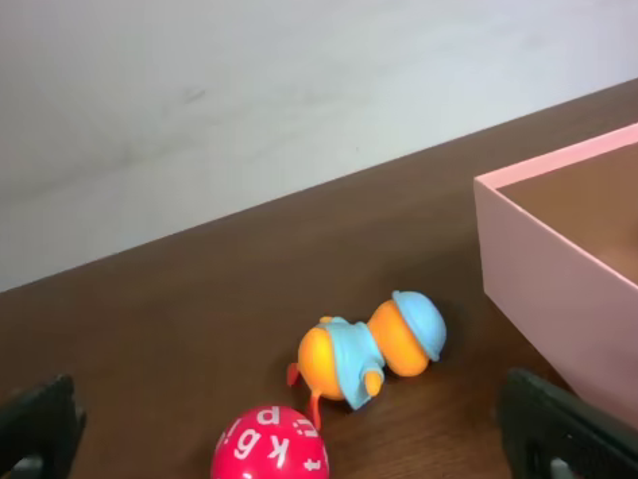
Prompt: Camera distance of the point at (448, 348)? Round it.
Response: 0.31 m

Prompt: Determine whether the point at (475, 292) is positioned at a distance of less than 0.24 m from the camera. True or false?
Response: false

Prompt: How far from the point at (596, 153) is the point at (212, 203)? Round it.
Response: 0.46 m

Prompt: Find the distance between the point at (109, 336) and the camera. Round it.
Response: 0.44 m

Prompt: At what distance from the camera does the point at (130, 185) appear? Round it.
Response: 0.58 m

